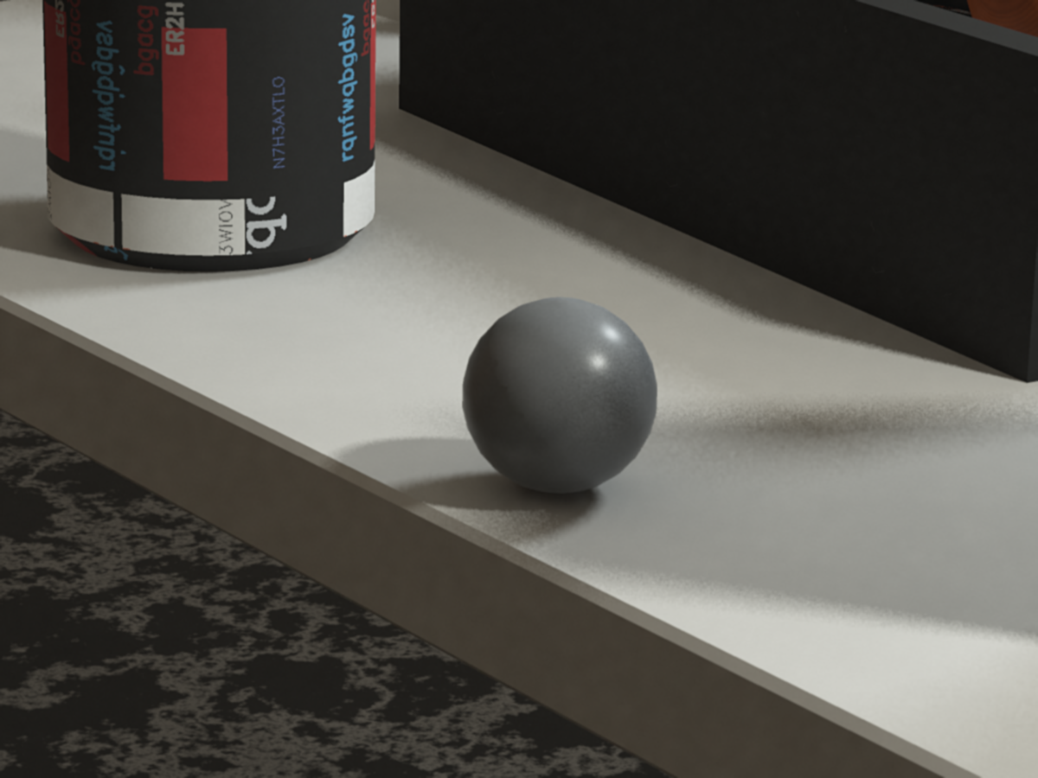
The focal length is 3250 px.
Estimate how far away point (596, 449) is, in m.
0.646
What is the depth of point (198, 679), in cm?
248.6
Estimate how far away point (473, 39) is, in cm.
93.9
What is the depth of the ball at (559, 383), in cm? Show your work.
Physical size ≈ 3.9 cm
Endpoints: (559, 297), (559, 493)
Apparent size = 493 - 297 = 196 px
Depth = focal length × physical size / apparent size = 3250 × 3.9 / 196 = 64.7 cm
